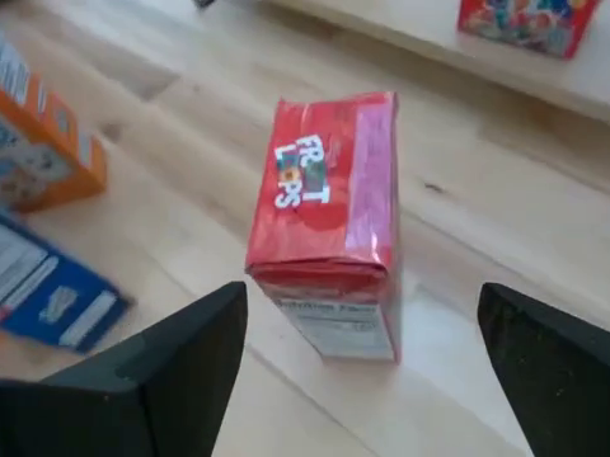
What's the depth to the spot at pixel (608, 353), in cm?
Roughly 6.5 cm from the viewpoint.
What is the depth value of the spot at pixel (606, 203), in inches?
Roughly 9.3 in from the viewpoint.
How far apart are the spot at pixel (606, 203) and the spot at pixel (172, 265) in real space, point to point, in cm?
Looks like 27.0 cm.
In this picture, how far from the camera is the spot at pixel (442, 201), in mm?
Close to 256 mm.
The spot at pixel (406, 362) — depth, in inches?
Somewhere near 8.3 in.
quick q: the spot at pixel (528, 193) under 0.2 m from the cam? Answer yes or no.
no
